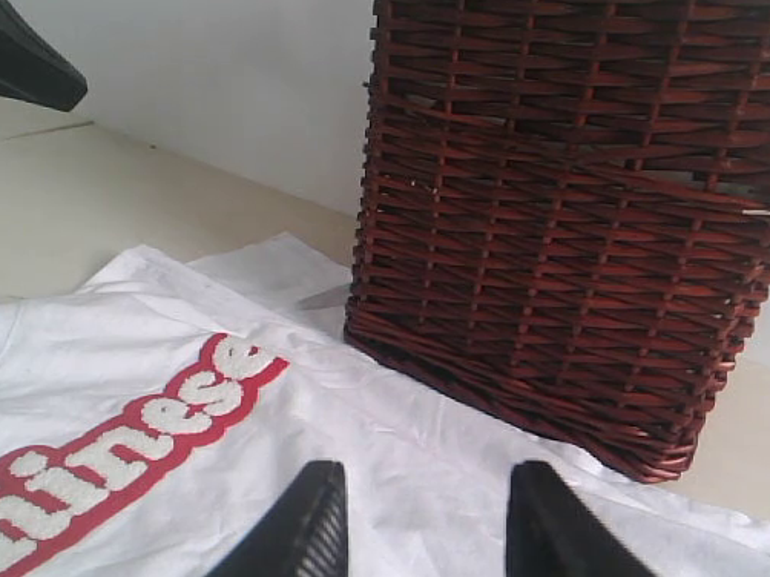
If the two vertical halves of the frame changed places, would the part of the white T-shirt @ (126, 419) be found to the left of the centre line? no
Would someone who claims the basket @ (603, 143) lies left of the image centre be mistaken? yes
